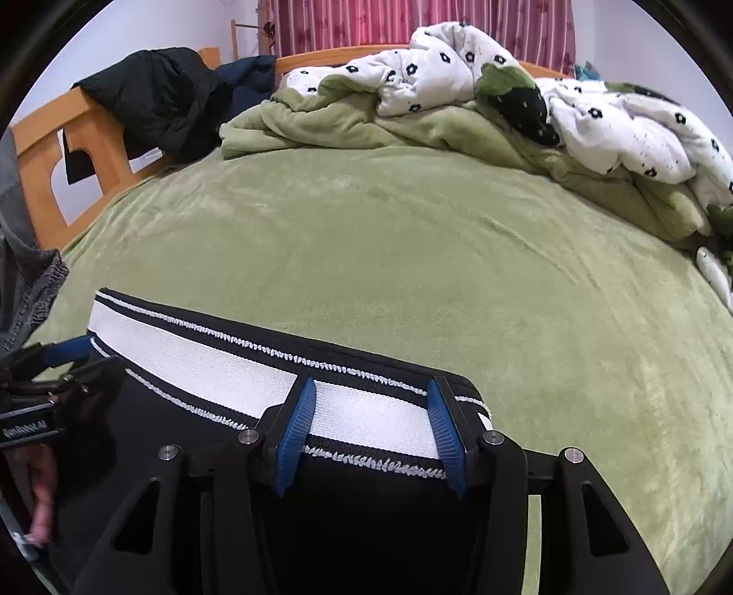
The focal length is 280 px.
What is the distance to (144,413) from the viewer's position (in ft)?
0.356

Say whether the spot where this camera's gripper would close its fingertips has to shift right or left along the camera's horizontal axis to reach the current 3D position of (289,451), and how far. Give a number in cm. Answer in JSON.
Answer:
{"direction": "left", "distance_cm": 2.7}

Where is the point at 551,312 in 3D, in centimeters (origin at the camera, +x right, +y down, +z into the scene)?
(14.7, 0.1, 19.9)

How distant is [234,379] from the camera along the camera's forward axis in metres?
0.123

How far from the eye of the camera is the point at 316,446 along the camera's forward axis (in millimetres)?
99

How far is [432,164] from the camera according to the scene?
0.420 meters

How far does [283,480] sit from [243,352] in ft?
0.263

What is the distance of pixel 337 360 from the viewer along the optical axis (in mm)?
128

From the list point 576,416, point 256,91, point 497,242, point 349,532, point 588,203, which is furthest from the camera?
point 256,91

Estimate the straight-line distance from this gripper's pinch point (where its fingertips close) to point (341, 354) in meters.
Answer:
0.023

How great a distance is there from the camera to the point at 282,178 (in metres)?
0.406

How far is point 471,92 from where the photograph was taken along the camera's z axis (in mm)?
401

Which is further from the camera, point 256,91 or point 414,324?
point 256,91

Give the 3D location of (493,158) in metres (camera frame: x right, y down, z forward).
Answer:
(0.222, -0.283, 0.431)

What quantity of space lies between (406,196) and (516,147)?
0.288 metres

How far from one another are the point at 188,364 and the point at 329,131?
52.5 cm

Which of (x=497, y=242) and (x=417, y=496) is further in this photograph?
(x=497, y=242)

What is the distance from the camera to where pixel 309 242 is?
26.9 centimetres

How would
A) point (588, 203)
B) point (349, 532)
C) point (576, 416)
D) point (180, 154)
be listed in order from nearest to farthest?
1. point (349, 532)
2. point (576, 416)
3. point (588, 203)
4. point (180, 154)

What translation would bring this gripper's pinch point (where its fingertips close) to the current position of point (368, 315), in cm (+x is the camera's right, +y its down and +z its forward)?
(-0.4, -3.4, 7.4)

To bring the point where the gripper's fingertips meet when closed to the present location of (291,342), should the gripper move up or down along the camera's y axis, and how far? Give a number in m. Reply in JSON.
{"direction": "up", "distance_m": 0.021}

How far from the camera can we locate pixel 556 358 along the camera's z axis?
17.0cm

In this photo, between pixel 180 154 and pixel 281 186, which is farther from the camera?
pixel 180 154

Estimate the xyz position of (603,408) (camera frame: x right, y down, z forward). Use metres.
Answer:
(0.161, 0.068, 0.139)

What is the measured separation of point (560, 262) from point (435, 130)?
0.357m

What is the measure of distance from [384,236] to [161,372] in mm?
225

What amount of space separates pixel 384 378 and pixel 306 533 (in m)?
0.076
